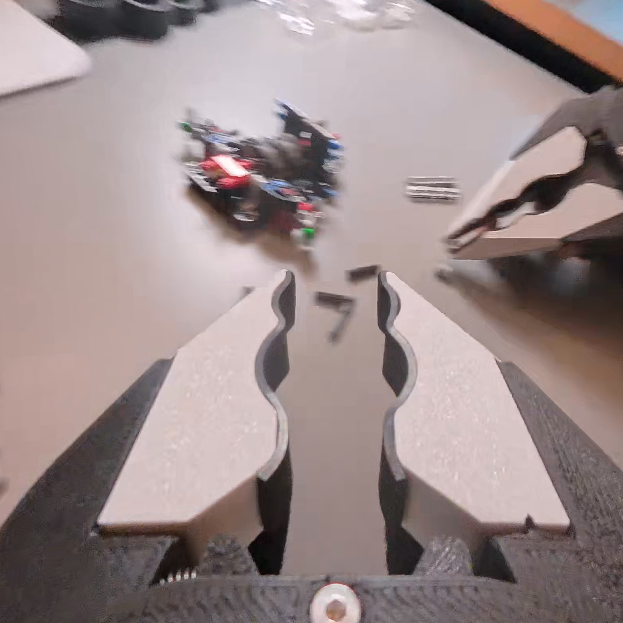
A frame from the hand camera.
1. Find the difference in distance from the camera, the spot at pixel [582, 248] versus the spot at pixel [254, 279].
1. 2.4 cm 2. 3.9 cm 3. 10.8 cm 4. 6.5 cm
2
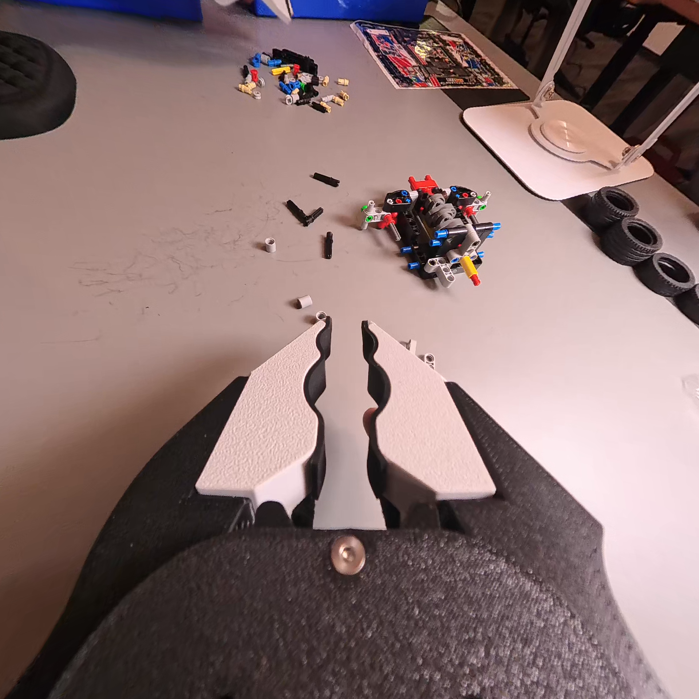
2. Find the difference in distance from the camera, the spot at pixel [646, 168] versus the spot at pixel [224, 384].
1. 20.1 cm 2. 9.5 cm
1
